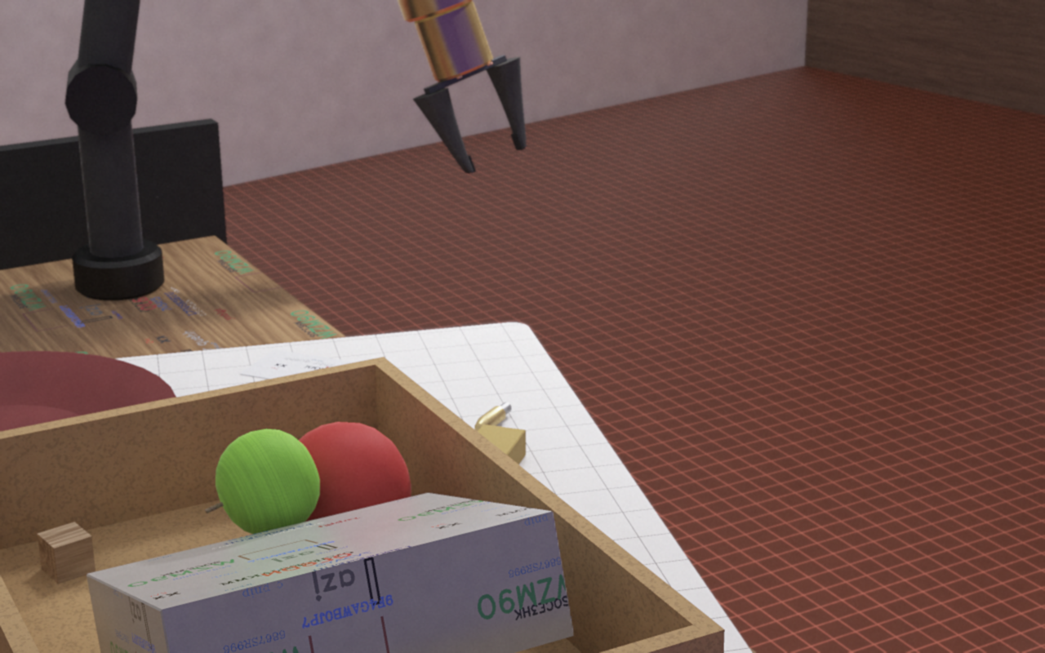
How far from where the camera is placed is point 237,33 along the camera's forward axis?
400.4cm

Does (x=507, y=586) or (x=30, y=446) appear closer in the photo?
(x=507, y=586)

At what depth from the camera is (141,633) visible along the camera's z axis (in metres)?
0.79

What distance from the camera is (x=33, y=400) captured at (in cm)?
124.9

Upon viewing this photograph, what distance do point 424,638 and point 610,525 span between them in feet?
0.94

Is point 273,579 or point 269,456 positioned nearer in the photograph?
point 273,579

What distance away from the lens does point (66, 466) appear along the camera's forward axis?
3.421ft

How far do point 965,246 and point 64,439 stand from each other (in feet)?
9.38

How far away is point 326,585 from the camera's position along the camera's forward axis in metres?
0.78

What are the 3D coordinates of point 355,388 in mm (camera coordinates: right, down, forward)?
(-110, 40, 1122)

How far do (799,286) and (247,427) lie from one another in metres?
2.41

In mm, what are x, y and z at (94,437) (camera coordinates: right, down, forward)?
(-262, 68, 1045)

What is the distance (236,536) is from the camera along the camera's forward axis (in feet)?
3.45

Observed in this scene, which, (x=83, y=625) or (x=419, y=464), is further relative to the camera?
(x=419, y=464)

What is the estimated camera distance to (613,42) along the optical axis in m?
4.78

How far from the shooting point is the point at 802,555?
2.34m

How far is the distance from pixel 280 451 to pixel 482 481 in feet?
0.42

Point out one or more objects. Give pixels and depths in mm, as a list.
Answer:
- box [349,586]: 788 mm
